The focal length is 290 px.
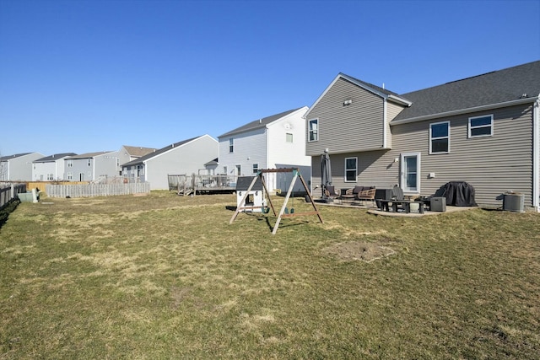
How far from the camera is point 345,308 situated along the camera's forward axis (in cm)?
440

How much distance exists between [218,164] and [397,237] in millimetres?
26496

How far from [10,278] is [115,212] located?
9085mm

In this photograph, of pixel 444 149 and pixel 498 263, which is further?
pixel 444 149

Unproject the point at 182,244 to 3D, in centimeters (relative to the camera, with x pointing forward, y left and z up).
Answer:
(796, 240, -176)

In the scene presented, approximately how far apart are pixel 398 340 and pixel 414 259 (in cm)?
356

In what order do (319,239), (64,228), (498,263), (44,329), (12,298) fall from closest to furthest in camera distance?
(44,329)
(12,298)
(498,263)
(319,239)
(64,228)

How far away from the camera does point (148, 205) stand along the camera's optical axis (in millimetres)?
17141

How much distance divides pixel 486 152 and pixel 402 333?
12.0 metres

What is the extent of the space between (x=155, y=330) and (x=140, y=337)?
21cm

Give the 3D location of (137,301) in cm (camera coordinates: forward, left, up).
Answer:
(459, 210, -192)

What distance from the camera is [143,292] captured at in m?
4.89

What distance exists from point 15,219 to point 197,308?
36.9ft

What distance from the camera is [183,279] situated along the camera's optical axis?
5.49 m

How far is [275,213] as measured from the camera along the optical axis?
39.9 feet

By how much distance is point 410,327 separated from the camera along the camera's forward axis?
3904mm

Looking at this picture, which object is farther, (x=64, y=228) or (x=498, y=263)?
(x=64, y=228)

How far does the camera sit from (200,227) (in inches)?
397

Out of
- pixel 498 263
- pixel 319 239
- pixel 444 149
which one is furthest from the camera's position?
pixel 444 149

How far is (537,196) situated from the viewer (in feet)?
36.3

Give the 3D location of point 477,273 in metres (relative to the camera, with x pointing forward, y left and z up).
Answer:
(5.79, -4.14, -1.87)

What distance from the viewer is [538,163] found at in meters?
11.2

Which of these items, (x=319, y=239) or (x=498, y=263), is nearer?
(x=498, y=263)
